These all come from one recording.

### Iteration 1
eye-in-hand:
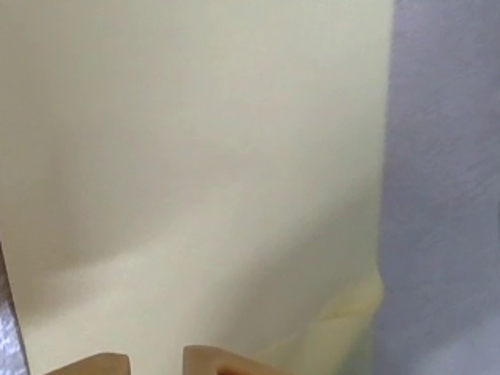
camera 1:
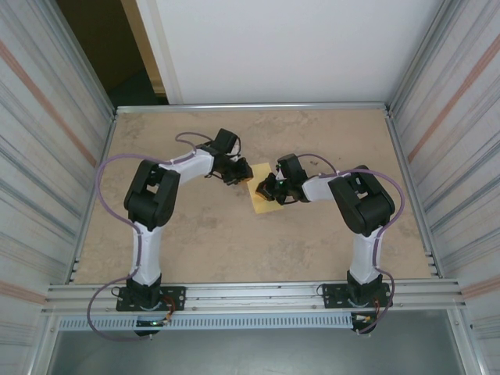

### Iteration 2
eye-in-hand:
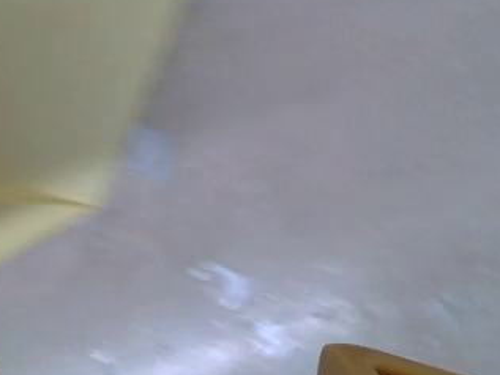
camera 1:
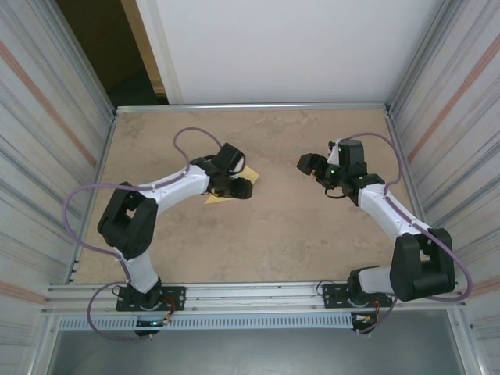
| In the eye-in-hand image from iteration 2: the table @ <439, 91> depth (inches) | 7 |
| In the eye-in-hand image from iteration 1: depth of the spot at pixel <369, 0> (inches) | 5 |
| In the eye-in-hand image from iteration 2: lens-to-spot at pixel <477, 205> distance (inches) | 8 |
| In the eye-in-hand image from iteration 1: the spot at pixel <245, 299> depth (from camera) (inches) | 6 |
